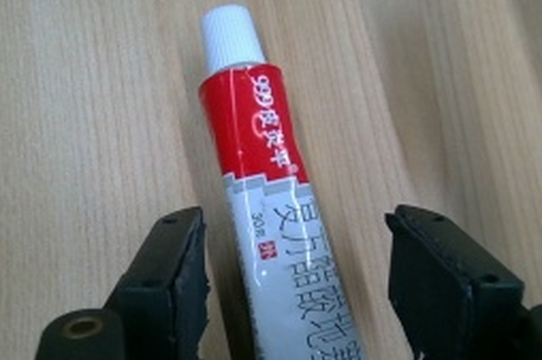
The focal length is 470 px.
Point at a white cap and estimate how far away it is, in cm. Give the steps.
Pixel: (229, 33)
Opposite edges: (206, 42), (254, 32)
Apparent size = √((254 − 206)² + (42 − 32)²) = 49 px
Actual size ≈ 1.2 cm
Depth = focal length × actual size ÷ apparent size = 470 × 1.2 ÷ 49 = 11.5 cm
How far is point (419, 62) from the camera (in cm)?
13.1
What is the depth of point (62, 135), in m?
0.12
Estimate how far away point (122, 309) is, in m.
0.07
